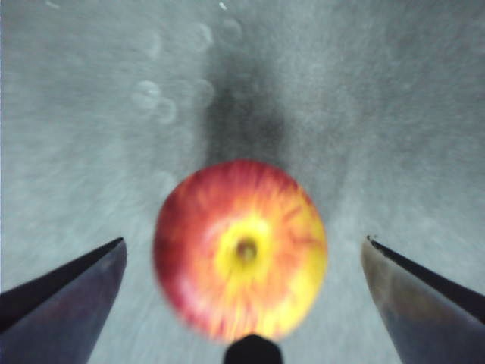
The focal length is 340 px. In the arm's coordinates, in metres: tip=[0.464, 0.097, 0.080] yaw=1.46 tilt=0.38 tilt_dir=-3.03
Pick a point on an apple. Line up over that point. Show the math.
Apple: at (239, 242)
Where the gripper would land: (248, 246)
Gap right in the picture ~ -0.002 m
Gap up in the picture ~ 0.002 m
Picture right, in the arm's axes = (cos(yaw), sin(yaw)) = (cos(1.46), sin(1.46)) = (0.111, 0.994)
Picture up, in the arm's axes = (-sin(yaw), cos(yaw)) = (-0.994, 0.111)
Move = gap right * picture right + gap up * picture up = -0.002 * (0.111, 0.994) + 0.002 * (-0.994, 0.111) = (-0.002, -0.002) m
New position = tip + move = (0.464, 0.097) + (-0.002, -0.002) = (0.462, 0.095) m
Length of the move = sqrt((-0.002)**2 + (-0.002)**2) = 0.003 m
Lined up to begin with (within 0.02 m)? 0.003 < 0.02, so yes
